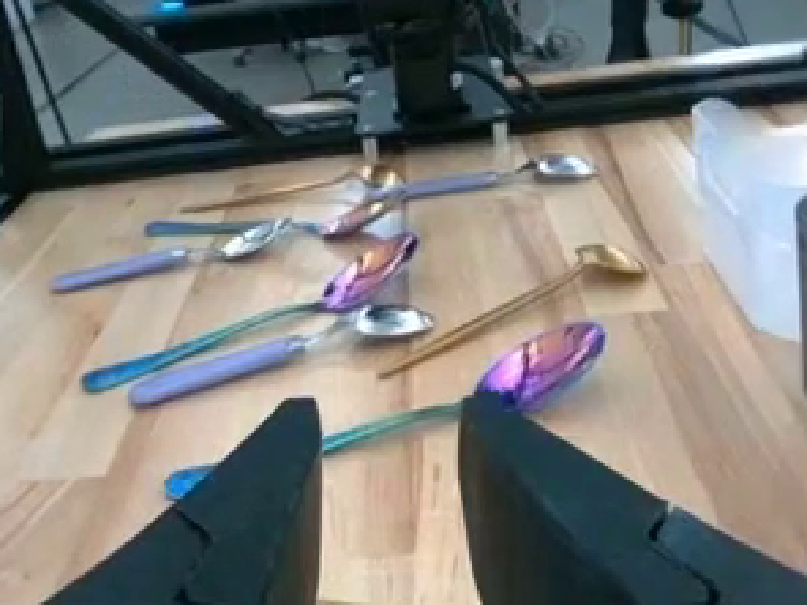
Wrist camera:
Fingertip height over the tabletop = 0.179 metres
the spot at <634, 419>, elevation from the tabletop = 0.000 metres
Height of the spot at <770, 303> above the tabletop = 0.017 metres
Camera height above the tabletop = 0.246 metres
